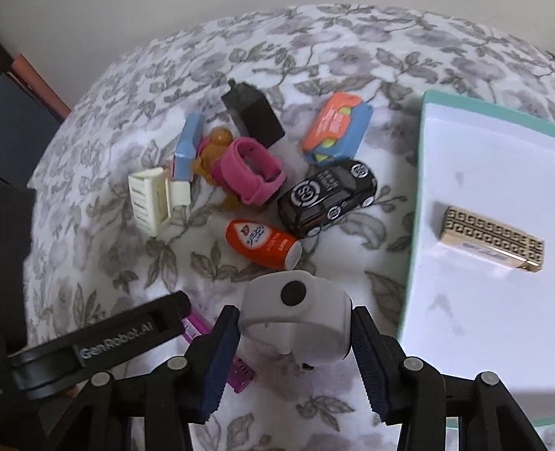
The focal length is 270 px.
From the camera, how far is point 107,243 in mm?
254

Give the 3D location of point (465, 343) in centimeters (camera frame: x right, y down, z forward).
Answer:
(11.4, 7.1, 12.5)

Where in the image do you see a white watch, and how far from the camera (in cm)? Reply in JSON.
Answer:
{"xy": [298, 314], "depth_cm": 9.1}

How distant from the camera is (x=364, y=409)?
130mm

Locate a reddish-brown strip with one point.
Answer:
(41, 85)

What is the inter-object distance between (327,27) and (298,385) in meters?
0.415

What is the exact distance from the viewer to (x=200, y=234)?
21.7 centimetres

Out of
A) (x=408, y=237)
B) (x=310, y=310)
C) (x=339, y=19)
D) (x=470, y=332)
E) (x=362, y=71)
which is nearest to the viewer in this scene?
(x=310, y=310)

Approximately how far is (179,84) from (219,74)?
0.238 ft

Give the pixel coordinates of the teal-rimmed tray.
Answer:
(421, 212)

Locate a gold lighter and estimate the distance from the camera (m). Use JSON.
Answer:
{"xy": [494, 238], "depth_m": 0.129}

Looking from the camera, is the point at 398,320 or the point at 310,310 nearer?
the point at 310,310

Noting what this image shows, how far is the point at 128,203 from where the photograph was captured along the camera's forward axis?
266mm

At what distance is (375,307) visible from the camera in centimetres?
15.5

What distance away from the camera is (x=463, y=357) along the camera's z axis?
0.122 metres

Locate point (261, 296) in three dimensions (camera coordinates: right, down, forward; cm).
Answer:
(-0.7, 2.8, 10.4)

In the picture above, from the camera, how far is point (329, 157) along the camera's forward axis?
0.191 meters

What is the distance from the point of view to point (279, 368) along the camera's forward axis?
0.513 ft

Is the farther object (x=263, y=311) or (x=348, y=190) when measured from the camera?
(x=348, y=190)

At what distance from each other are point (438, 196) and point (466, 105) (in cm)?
8.8

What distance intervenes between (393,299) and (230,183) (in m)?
0.127
